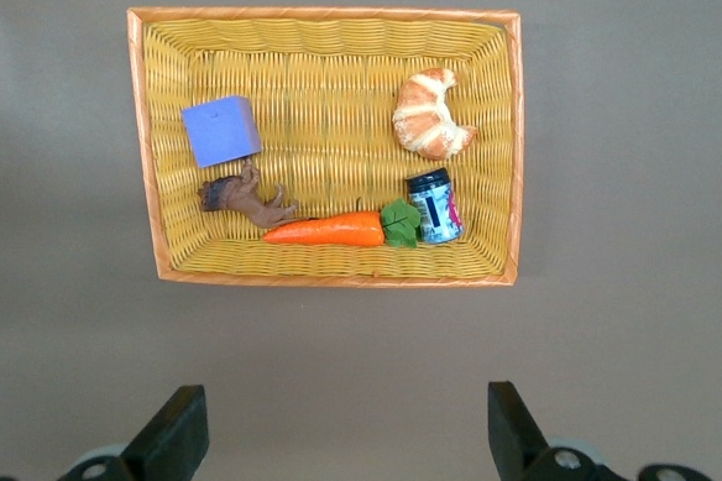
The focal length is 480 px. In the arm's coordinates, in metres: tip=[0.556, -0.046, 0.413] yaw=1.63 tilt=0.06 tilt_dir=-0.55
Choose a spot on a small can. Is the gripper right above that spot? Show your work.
Small can: pixel (432, 194)
Going straight down, the gripper lands at: (379, 213)
Offset right in the picture ≈ 0.057 m
Offset up in the picture ≈ 0.024 m
Picture right, in the arm's axes = (cos(yaw), sin(yaw)) = (cos(1.63), sin(1.63)) = (-0.059, 0.998)
Picture up, in the arm's axes = (-sin(yaw), cos(yaw)) = (-0.998, -0.059)
Move = offset right · picture right + offset up · picture up = 0.057 · (-0.059, 0.998) + 0.024 · (-0.998, -0.059) = (-0.027, 0.055) m
New position = tip + move = (0.556, -0.046) + (-0.027, 0.055) = (0.529, 0.009) m
Length of the move = √((-0.027)² + 0.055²) = 0.061 m
Lined up (within 0.02 m)? 0.061 ≥ 0.02, so no
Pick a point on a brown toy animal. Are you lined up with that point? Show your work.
Brown toy animal: pixel (234, 192)
Going straight down, the gripper lands at: (379, 213)
Offset right in the picture ≈ -0.162 m
Offset up in the picture ≈ 0.026 m
Picture right, in the arm's axes = (cos(yaw), sin(yaw)) = (cos(1.63), sin(1.63)) = (-0.059, 0.998)
Picture up, in the arm's axes = (-sin(yaw), cos(yaw)) = (-0.998, -0.059)
Move = offset right · picture right + offset up · picture up = -0.162 · (-0.059, 0.998) + 0.026 · (-0.998, -0.059) = (-0.016, -0.163) m
New position = tip + move = (0.556, -0.046) + (-0.016, -0.163) = (0.540, -0.209) m
Length of the move = √((-0.016)² + (-0.163)²) = 0.164 m
Lined up (within 0.02 m)? 0.164 ≥ 0.02, so no
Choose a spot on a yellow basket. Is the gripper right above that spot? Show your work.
Yellow basket: pixel (322, 72)
Going straight down, the gripper lands at: (379, 213)
Offset right in the picture ≈ -0.064 m
Offset up in the picture ≈ 0.157 m
Picture right, in the arm's axes = (cos(yaw), sin(yaw)) = (cos(1.63), sin(1.63)) = (-0.059, 0.998)
Picture up, in the arm's axes = (-sin(yaw), cos(yaw)) = (-0.998, -0.059)
Move = offset right · picture right + offset up · picture up = -0.064 · (-0.059, 0.998) + 0.157 · (-0.998, -0.059) = (-0.153, -0.073) m
New position = tip + move = (0.556, -0.046) + (-0.153, -0.073) = (0.403, -0.119) m
Length of the move = √((-0.153)² + (-0.073)²) = 0.170 m
Lined up (within 0.02 m)? 0.170 ≥ 0.02, so no
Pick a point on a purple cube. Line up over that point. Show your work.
Purple cube: pixel (220, 126)
Going straight down, the gripper lands at: (379, 213)
Offset right in the picture ≈ -0.162 m
Offset up in the picture ≈ 0.098 m
Picture right, in the arm's axes = (cos(yaw), sin(yaw)) = (cos(1.63), sin(1.63)) = (-0.059, 0.998)
Picture up, in the arm's axes = (-sin(yaw), cos(yaw)) = (-0.998, -0.059)
Move = offset right · picture right + offset up · picture up = -0.162 · (-0.059, 0.998) + 0.098 · (-0.998, -0.059) = (-0.088, -0.167) m
New position = tip + move = (0.556, -0.046) + (-0.088, -0.167) = (0.468, -0.213) m
Length of the move = √((-0.088)² + (-0.167)²) = 0.189 m
Already lined up (within 0.02 m)? 0.189 ≥ 0.02, so no
